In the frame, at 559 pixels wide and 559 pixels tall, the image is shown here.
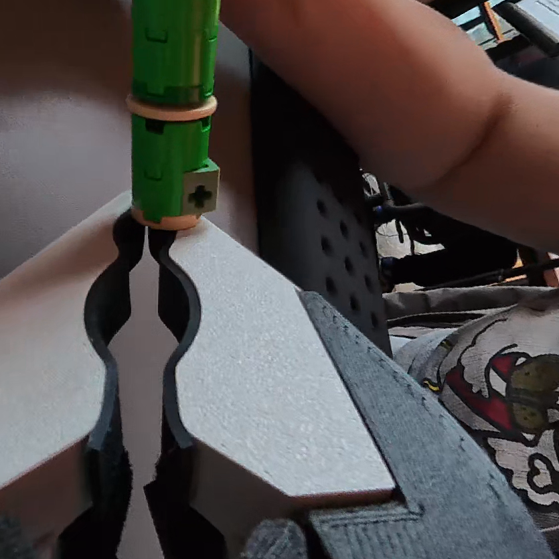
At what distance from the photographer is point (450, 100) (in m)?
0.325

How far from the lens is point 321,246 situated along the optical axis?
10.73 inches

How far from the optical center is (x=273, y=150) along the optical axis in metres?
0.273

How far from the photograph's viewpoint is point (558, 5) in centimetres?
81.5

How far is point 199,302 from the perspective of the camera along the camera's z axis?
0.093 metres

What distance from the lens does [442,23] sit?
0.318 metres

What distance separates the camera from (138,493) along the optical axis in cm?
15.0

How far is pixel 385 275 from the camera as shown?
2.309 metres

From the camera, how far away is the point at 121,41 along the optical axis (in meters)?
0.201
